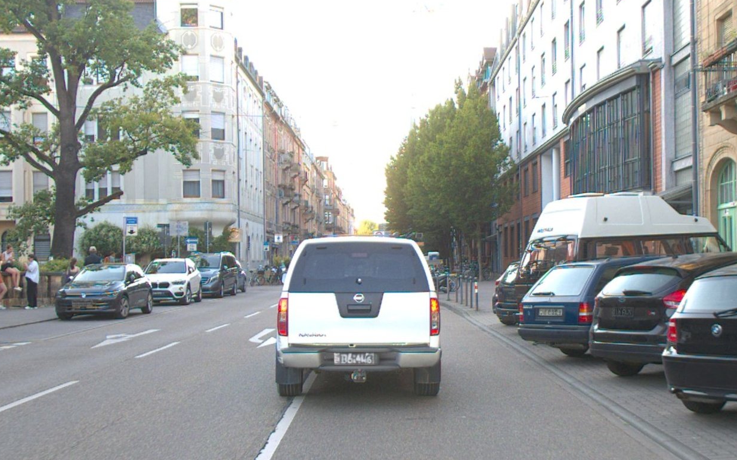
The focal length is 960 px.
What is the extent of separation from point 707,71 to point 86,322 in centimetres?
1652

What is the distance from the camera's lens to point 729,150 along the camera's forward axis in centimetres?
2521

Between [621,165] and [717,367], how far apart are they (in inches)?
1050

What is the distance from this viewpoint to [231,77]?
212 feet

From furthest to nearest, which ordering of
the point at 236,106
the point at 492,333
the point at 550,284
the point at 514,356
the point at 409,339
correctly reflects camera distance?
the point at 236,106
the point at 492,333
the point at 514,356
the point at 550,284
the point at 409,339

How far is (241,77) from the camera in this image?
2931 inches

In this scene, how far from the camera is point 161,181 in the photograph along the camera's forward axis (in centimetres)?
6381

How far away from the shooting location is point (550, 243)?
17515mm

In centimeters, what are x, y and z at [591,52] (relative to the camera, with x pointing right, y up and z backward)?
(981, 744, -4217)

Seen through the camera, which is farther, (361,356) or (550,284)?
(550,284)

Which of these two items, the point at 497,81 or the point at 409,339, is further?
the point at 497,81

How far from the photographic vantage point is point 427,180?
58662 mm

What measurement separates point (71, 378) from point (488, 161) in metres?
45.4

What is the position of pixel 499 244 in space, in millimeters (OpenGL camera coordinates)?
(10655, -1112, -77851)

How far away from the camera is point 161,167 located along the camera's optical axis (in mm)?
63834

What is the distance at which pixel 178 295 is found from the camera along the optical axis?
33.8 m

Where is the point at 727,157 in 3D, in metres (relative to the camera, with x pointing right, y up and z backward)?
(9.72, 1.87, -25.83)

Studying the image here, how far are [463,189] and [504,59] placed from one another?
1887cm

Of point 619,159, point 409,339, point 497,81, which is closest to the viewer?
point 409,339

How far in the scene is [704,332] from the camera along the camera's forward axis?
28.0 ft

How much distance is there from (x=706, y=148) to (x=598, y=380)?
16.9 m

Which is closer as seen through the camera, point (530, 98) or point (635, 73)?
point (635, 73)

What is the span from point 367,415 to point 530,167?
51.7 metres
